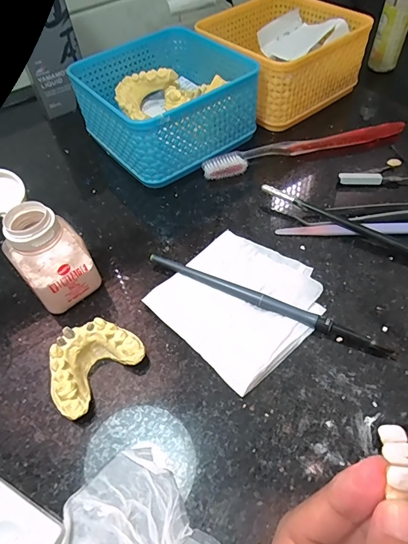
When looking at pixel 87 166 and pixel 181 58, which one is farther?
pixel 181 58

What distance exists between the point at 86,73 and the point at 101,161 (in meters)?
0.08

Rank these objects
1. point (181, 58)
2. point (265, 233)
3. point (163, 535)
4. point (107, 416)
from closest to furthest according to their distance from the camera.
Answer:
point (163, 535)
point (107, 416)
point (265, 233)
point (181, 58)

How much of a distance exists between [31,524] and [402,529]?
0.510ft

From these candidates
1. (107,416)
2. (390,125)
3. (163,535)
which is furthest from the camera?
(390,125)

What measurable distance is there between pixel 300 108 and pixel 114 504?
1.133 feet

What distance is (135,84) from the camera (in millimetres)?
367

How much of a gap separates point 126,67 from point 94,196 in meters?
0.14

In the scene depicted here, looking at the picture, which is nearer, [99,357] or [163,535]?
[163,535]

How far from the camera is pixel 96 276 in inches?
10.18

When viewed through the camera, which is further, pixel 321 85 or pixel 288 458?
pixel 321 85

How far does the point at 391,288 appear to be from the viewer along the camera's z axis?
0.25 m

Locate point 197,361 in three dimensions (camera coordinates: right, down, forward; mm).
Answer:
(-4, 54, 225)

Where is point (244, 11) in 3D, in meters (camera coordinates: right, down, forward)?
(0.044, -0.278, 0.397)

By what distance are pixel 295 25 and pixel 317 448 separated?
0.42 meters

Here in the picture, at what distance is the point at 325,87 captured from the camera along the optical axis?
1.179 ft

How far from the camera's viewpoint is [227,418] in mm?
204

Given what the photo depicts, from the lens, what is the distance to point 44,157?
0.36 meters

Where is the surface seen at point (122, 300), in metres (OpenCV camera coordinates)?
(-0.056, 0.020, 0.256)

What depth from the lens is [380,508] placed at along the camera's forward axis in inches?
4.86

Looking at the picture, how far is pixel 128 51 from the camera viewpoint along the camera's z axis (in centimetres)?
35.5

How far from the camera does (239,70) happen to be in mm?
331

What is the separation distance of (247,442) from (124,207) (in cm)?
20.3
